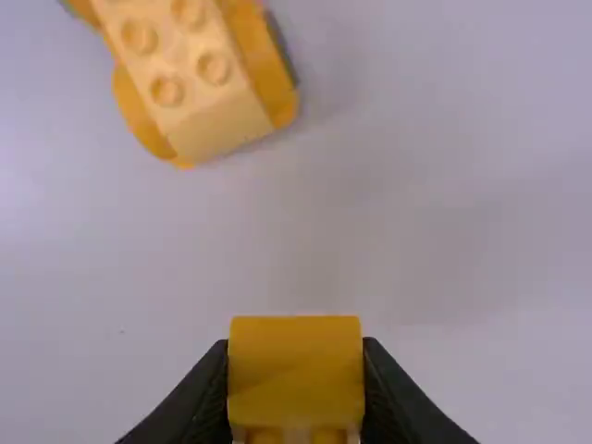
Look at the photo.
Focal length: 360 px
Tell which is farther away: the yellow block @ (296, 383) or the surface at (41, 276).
The surface at (41, 276).
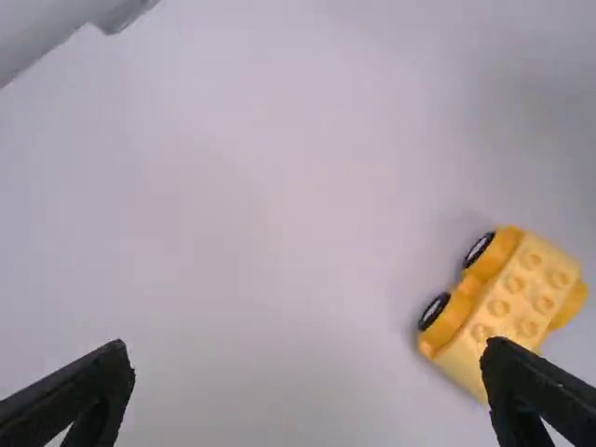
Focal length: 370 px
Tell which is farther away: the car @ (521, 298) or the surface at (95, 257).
The surface at (95, 257).
